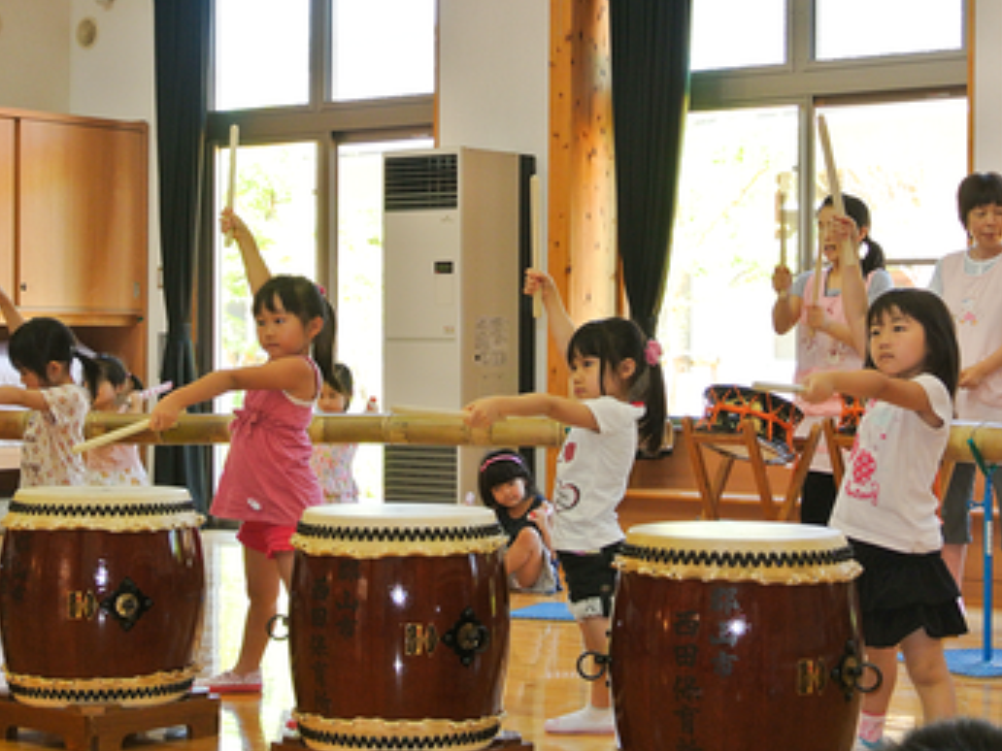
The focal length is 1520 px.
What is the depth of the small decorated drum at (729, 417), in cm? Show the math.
Edges: (703, 392), (800, 420)
True span ≈ 33.4 cm
Span in the image = sqrt((800 - 703)^2 + (420 - 392)^2) = 101 px
Distance from the camera = focal length * true span / span in the image = 1520 * 33.4 / 101 = 502.7 cm
